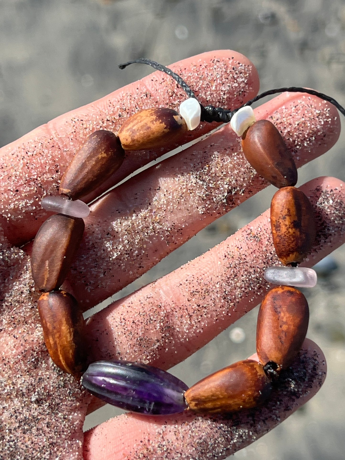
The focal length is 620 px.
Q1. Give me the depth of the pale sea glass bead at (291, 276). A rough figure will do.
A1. Close to 7 inches.

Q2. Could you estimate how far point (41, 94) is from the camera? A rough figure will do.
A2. Somewhere near 10 inches.

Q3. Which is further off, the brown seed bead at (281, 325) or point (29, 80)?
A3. Point (29, 80) is the farther one.

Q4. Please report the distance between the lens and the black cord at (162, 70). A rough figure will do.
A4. Its depth is about 8 inches.

